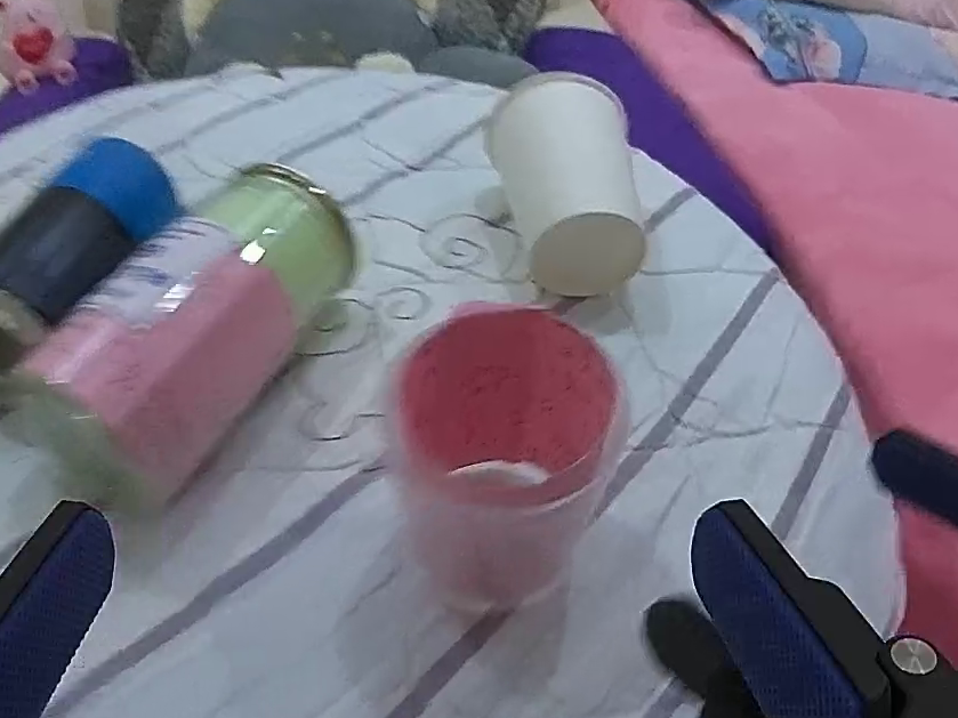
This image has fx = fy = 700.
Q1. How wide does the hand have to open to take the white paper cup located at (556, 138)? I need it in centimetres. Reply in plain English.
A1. 5.5 centimeters

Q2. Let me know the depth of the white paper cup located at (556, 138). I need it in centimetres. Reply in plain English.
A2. Close to 29.2 centimeters.

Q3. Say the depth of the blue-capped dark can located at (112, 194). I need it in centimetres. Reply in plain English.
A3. Somewhere near 27.3 centimeters.

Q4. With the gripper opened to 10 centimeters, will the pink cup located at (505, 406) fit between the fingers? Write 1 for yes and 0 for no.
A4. 1

